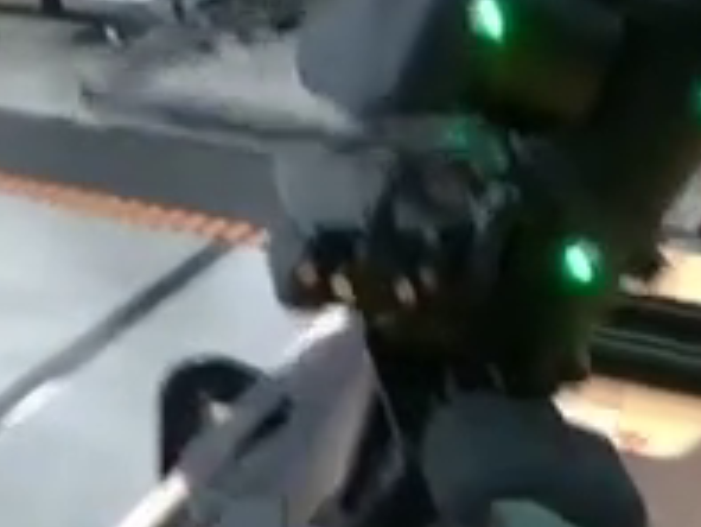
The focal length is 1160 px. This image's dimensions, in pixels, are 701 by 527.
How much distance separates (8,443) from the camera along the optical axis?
6.623 ft

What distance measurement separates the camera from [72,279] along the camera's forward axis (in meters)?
2.60

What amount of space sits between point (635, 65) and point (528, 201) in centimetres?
4.6

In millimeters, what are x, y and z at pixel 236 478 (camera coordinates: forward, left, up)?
(457, 46, -87)

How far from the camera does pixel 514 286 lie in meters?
0.33

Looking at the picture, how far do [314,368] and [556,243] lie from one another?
19.0cm

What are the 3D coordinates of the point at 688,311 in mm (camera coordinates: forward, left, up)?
(676, -193, -29)

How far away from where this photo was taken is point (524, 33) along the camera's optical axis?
0.29 metres

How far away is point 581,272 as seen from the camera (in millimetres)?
341

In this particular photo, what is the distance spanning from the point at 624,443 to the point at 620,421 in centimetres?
1.8

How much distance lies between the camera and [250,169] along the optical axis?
3213mm

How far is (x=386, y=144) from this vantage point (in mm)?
311

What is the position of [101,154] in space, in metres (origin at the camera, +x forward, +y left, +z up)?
(3.283, 0.715, 0.305)

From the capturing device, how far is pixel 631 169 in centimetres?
33.4

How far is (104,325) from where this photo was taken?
2409 millimetres
